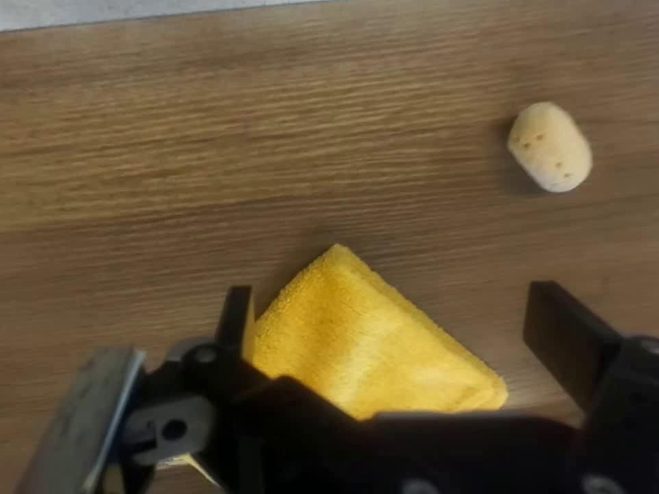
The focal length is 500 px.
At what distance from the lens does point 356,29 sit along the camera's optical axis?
294mm

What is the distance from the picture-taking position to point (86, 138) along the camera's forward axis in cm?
28.5

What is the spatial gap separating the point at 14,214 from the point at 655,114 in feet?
1.329

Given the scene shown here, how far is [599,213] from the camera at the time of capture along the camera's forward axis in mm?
351

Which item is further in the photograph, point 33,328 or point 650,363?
point 33,328

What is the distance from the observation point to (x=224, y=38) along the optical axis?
28.4cm

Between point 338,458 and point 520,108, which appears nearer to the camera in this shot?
point 338,458

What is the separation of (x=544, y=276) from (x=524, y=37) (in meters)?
0.158

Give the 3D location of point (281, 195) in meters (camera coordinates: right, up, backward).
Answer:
(-0.030, 0.032, -0.312)

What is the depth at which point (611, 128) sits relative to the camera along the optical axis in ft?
1.097

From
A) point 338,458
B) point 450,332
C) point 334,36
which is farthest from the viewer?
point 450,332

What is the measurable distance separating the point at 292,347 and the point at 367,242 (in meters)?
0.084

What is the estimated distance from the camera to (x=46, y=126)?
0.920 ft

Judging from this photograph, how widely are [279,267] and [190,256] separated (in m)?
0.057

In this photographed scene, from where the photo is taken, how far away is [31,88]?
0.900ft

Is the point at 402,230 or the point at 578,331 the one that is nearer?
the point at 578,331

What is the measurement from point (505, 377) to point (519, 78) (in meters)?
0.209

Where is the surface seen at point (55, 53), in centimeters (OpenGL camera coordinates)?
(-15.1, 10.7, -27.2)

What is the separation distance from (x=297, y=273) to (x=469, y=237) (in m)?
0.117

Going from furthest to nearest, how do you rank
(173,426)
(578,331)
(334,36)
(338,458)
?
(334,36) > (578,331) > (173,426) > (338,458)

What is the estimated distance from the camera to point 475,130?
32.0 cm

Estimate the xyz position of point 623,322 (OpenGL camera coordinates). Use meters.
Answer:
(0.216, -0.055, -0.380)

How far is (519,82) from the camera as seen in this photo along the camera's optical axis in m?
0.316
